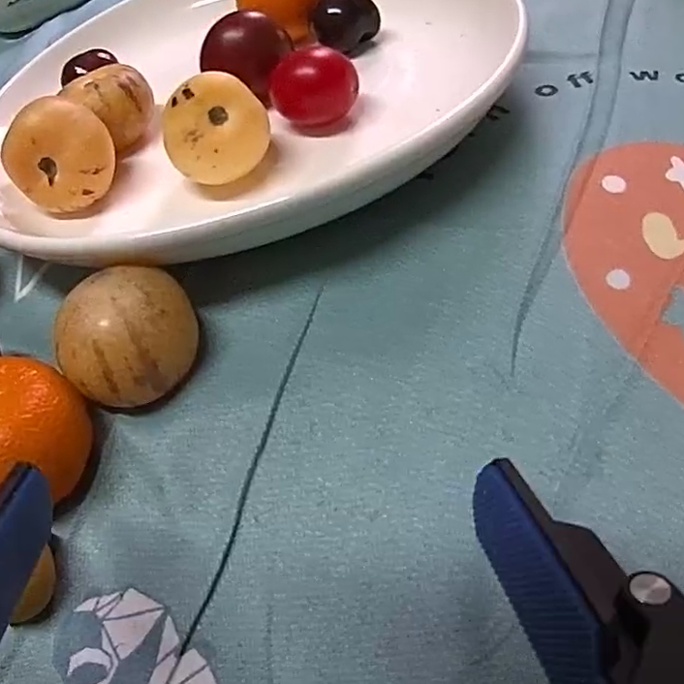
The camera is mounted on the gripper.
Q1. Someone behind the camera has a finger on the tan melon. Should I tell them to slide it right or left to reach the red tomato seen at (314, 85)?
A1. right

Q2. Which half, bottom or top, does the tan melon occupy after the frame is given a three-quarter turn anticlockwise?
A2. top

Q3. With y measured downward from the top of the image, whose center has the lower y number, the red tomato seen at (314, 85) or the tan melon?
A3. the red tomato

